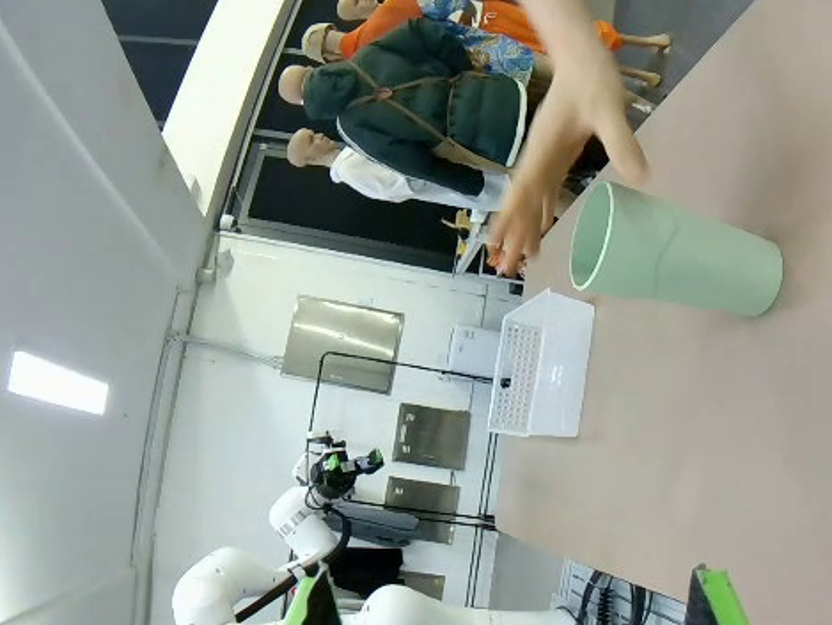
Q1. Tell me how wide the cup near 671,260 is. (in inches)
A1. ~2.8 in

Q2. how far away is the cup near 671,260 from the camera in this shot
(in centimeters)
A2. ~45.3 cm

